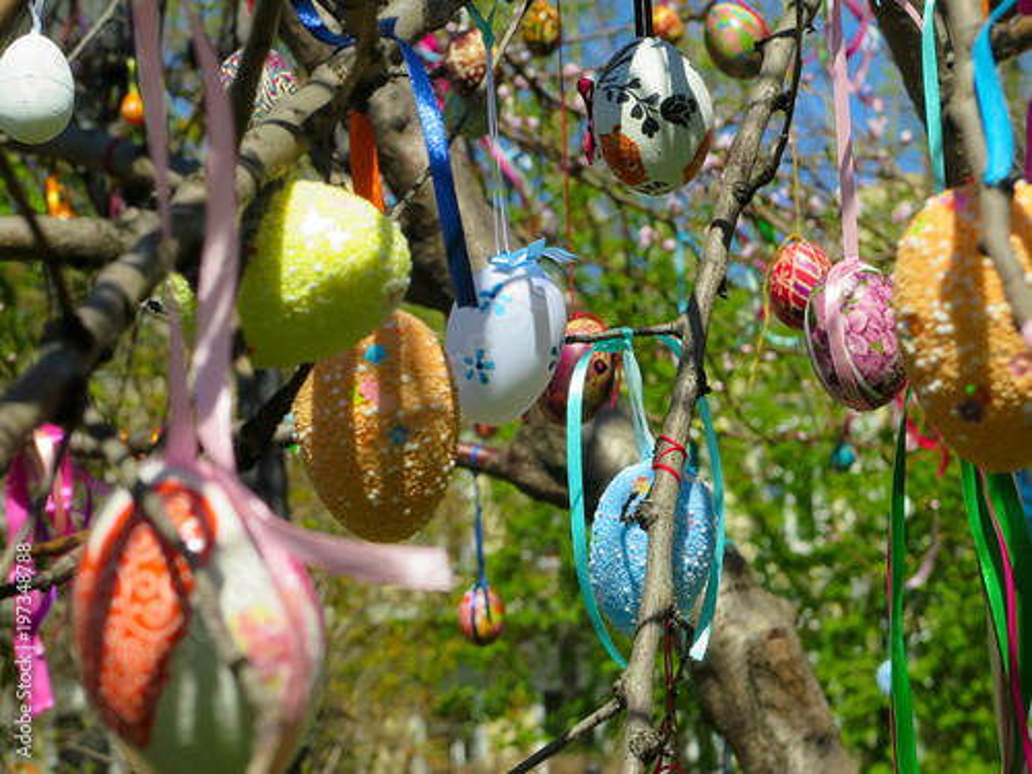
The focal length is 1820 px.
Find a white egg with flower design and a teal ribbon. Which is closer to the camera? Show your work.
White egg with flower design: at (506, 339), depth ≈ 61.5 cm
Teal ribbon: at (645, 453), depth ≈ 73.6 cm
Comparison: 61.5 < 73.6
Closer to the camera: white egg with flower design
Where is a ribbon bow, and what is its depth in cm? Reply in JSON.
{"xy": [531, 256], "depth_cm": 64.2}
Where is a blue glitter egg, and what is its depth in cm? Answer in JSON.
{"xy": [634, 545], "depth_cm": 65.7}
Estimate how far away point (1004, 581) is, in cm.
52.7
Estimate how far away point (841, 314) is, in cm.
62.9
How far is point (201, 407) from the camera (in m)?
0.44
